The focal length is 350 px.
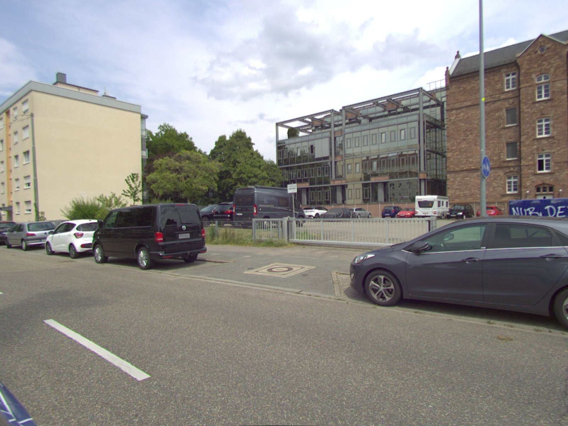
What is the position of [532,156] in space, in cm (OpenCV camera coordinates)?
(2708, -602, 3909)

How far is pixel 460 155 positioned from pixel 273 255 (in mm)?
40639

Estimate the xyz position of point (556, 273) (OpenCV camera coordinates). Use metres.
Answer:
(3.49, 0.75, 4.60)

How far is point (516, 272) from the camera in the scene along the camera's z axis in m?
4.89

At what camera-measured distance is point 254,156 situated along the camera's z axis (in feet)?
191

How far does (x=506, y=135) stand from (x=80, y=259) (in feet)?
147

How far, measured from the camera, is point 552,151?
37.9m

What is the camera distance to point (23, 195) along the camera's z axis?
40.4 m

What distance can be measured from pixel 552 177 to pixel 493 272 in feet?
137

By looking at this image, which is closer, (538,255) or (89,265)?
(538,255)

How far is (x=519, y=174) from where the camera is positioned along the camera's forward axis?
40.4 metres

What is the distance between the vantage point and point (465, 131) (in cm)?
4387

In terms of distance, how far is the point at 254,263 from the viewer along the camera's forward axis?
10.00 meters

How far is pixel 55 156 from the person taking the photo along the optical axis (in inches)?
1558

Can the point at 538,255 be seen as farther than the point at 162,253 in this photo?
No

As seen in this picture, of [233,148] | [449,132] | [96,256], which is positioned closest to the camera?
[96,256]

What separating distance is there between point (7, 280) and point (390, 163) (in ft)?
156

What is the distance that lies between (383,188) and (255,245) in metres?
40.5

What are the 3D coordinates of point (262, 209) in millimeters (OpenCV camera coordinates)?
(-1304, -196, 21377)

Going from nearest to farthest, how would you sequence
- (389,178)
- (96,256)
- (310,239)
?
(96,256) < (310,239) < (389,178)

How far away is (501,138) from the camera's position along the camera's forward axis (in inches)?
1632

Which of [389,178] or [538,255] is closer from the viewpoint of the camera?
[538,255]

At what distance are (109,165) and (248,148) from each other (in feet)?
79.6
